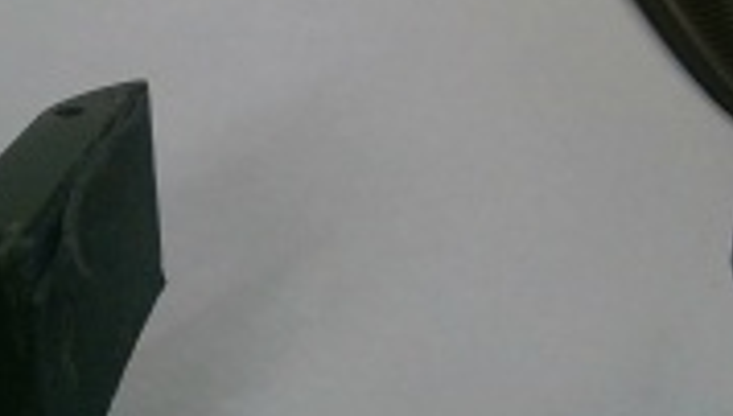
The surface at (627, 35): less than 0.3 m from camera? Yes
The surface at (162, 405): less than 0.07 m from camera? No
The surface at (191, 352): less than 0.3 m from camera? Yes
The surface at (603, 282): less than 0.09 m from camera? No
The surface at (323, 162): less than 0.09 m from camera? No
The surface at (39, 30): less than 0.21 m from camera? Yes
